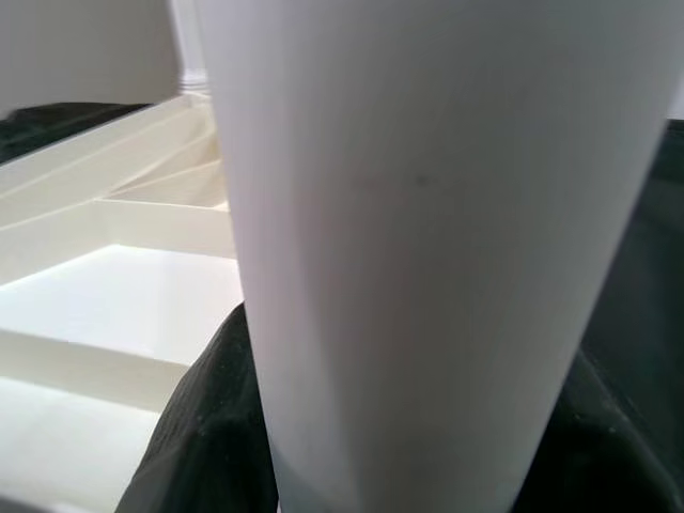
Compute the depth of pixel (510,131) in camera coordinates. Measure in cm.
4.6 centimetres
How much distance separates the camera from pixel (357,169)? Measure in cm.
4.9 centimetres
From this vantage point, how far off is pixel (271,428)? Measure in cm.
6.1 centimetres
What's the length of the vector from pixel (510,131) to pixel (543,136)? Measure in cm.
0.4 centimetres
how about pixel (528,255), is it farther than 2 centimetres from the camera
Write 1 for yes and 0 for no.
1
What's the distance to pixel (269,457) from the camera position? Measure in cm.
6.2 centimetres
